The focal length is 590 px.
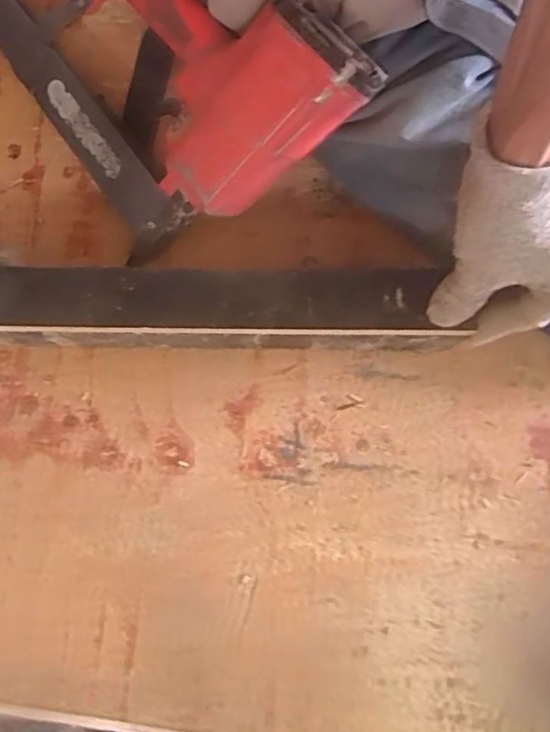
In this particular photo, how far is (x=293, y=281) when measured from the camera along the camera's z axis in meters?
0.445

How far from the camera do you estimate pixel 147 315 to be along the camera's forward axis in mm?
421

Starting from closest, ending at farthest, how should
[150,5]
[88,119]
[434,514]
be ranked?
[150,5], [88,119], [434,514]

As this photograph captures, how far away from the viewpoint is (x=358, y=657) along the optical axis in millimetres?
483

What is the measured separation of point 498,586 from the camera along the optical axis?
494 mm

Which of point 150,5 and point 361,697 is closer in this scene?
point 150,5

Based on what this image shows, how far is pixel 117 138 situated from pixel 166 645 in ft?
1.277

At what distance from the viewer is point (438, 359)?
504mm

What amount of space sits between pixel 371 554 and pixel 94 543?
210 millimetres

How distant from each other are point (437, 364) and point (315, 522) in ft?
0.519

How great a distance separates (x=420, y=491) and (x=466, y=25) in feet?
1.128

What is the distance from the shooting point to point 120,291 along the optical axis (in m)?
0.424

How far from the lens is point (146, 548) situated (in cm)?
47.0

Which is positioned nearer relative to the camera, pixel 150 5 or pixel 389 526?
pixel 150 5

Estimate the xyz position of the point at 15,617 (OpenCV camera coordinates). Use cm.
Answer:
(-19.4, 18.1, 45.3)

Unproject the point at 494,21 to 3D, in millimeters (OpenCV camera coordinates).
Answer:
(152, -240, 394)

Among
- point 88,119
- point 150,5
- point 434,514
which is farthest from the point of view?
point 434,514

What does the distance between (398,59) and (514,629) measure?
1.379 feet

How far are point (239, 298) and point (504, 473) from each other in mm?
249

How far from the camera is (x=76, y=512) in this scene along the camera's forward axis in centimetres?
46.6

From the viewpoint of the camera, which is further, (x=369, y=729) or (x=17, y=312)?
(x=369, y=729)

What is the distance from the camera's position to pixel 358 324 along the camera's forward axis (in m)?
0.430

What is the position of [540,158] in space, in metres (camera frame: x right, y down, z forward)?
(0.148, -0.119, 0.336)
